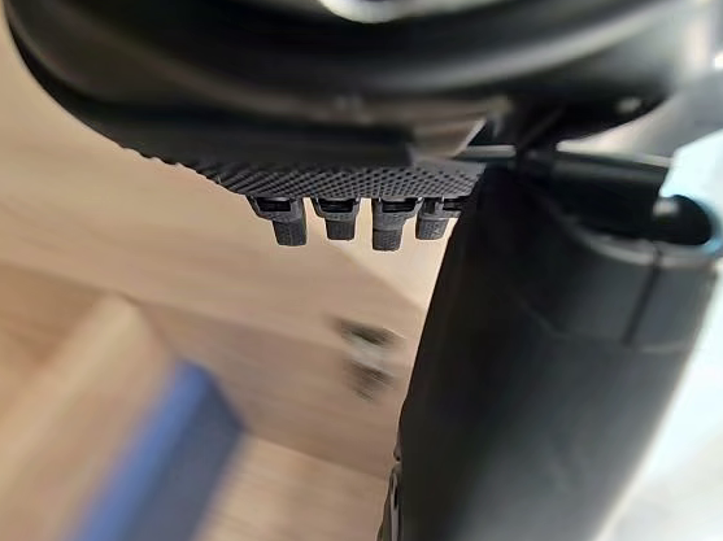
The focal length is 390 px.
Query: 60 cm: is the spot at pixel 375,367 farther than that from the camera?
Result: no
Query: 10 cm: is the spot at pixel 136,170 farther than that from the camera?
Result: yes
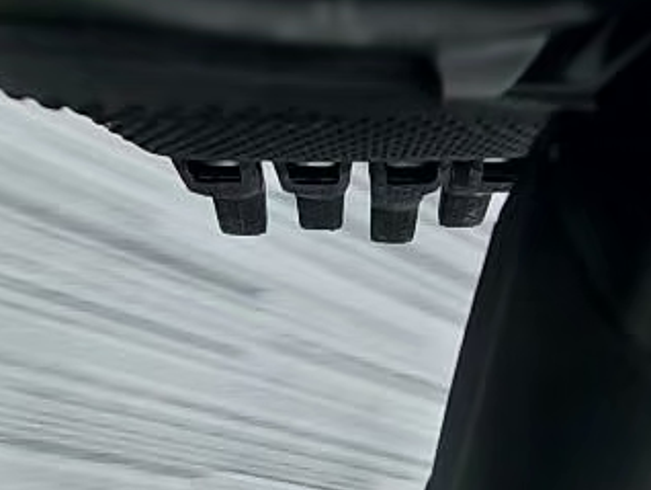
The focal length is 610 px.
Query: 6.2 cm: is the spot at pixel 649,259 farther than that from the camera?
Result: no
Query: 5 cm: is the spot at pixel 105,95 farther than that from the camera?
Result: yes
